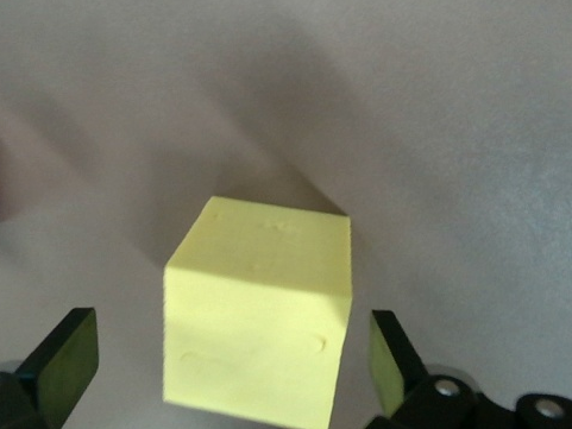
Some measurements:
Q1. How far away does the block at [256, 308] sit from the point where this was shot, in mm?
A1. 153

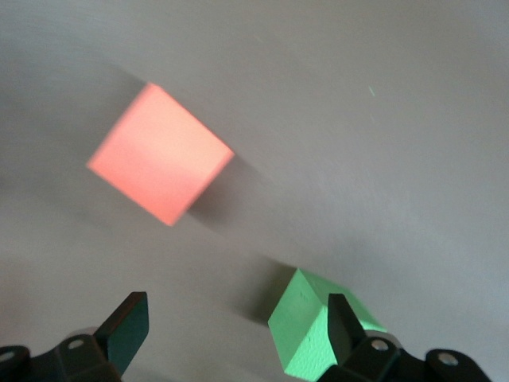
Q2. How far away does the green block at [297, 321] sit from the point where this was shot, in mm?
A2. 235

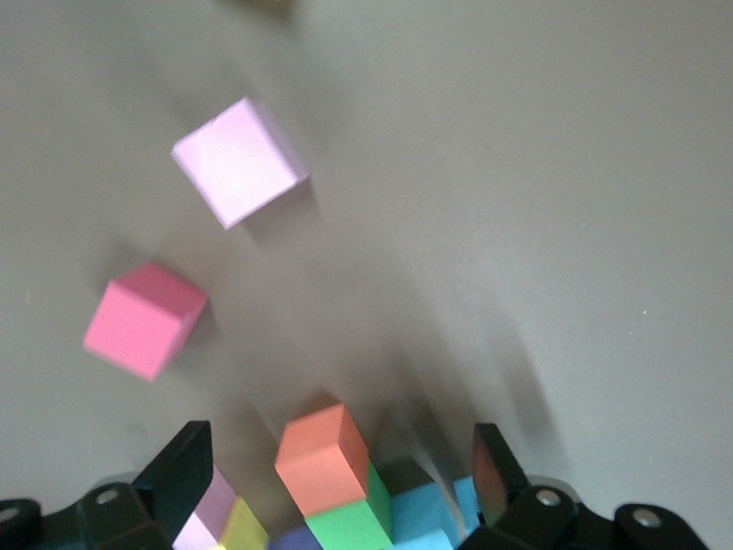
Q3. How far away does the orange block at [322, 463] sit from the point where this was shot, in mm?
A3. 370

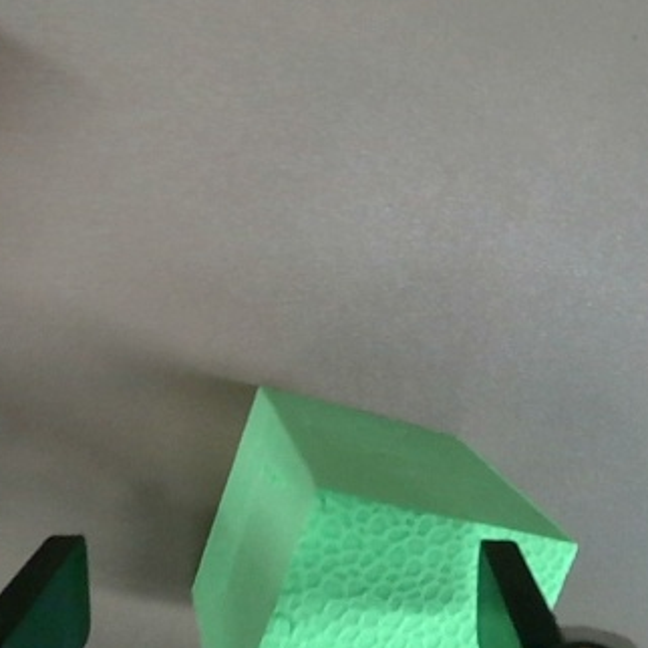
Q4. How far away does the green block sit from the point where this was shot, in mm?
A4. 145

